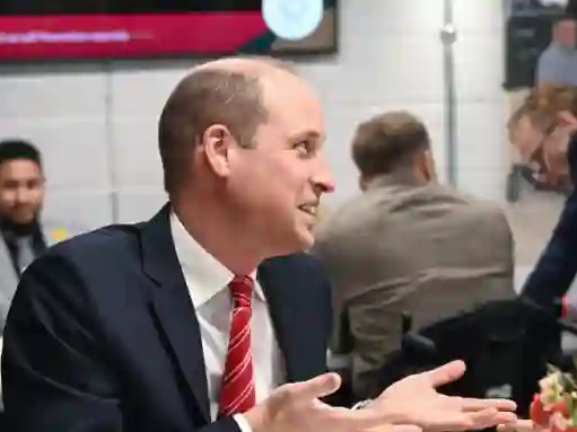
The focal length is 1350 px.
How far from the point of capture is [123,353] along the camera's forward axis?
1687 mm

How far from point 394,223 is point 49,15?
1.48 metres

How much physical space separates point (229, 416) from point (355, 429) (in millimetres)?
200

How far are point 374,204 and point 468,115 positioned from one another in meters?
1.12

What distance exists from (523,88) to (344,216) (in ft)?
4.06

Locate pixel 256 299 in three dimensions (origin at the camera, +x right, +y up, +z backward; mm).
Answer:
(-45, -118, -1900)

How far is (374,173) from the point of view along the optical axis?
4199 millimetres

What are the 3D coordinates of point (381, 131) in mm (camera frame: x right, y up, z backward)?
(293, 268, -4270)

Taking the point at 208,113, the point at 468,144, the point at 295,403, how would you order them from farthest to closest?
the point at 468,144 > the point at 208,113 > the point at 295,403

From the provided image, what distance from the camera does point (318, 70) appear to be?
4.88 meters

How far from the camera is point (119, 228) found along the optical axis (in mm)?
1870

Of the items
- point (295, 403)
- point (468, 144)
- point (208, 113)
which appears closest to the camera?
point (295, 403)

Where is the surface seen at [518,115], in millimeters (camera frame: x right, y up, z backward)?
(853, 372, -5021)

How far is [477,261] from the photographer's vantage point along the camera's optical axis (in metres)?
4.16

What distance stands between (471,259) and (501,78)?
3.67ft

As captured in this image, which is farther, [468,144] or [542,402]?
[468,144]

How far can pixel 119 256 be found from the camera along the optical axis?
1778 millimetres

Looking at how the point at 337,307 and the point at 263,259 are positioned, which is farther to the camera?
the point at 337,307

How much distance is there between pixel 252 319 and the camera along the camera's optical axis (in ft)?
6.18

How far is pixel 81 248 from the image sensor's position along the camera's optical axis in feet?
5.78

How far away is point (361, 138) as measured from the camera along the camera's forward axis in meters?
4.29

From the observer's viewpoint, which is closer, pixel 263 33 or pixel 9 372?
pixel 9 372

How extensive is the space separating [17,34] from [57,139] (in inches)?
15.2
